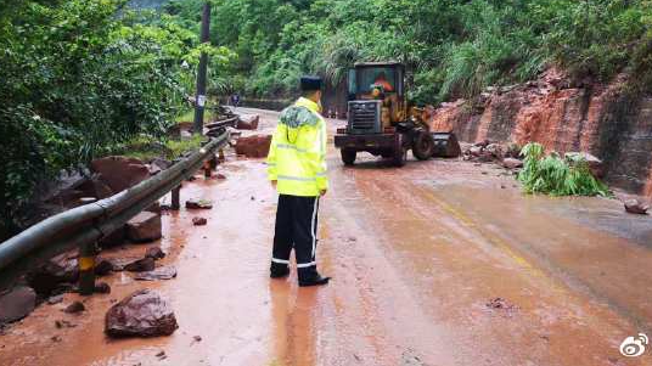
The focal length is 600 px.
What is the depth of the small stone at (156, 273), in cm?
542.6
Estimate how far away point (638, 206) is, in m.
9.234
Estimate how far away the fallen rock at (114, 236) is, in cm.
625.4
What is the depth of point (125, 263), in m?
5.711
